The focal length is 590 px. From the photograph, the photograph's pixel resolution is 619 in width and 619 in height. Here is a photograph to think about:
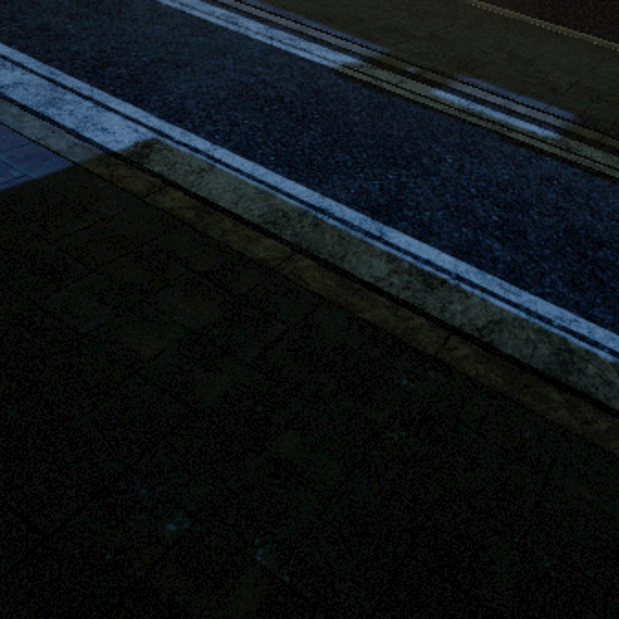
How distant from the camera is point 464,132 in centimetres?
634

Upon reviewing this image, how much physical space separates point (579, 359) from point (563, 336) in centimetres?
22

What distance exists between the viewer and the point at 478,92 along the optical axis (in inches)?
291

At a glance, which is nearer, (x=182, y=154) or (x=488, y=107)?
(x=182, y=154)

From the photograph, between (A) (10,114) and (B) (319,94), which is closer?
(A) (10,114)

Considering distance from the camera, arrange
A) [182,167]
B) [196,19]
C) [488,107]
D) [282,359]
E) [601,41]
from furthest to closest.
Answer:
[601,41] > [196,19] > [488,107] > [182,167] > [282,359]

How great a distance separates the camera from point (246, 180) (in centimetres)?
494

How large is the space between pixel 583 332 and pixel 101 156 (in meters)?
3.98

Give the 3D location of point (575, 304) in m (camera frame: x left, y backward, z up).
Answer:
(-1.97, -4.17, 0.04)

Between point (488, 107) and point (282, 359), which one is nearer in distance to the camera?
point (282, 359)

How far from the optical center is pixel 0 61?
20.1ft

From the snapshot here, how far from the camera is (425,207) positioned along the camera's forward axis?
4969 mm

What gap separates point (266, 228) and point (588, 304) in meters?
2.49

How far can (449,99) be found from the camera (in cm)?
708

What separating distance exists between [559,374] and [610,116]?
209 inches

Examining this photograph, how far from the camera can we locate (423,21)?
31.9 ft

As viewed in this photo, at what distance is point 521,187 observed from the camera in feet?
18.0

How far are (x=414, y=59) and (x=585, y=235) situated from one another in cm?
428

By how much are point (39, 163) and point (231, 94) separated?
91.6 inches

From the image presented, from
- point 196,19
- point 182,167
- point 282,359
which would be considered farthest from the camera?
point 196,19

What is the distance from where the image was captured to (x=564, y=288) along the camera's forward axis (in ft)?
14.1

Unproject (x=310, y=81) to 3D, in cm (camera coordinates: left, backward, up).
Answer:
(-2, -690, 276)

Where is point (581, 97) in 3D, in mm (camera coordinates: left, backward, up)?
(-3814, -7727, 2982)
